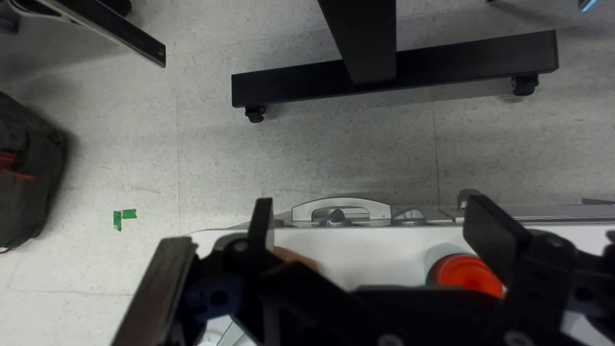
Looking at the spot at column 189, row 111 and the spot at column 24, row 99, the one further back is the spot at column 24, row 99.
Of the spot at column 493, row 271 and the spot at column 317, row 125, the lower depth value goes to the spot at column 493, row 271.
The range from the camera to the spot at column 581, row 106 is 0.679 metres.
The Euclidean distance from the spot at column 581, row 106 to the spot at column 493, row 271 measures 0.724 metres.
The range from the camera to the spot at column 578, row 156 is 0.677 metres.
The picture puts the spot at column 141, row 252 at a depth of 0.915 metres.
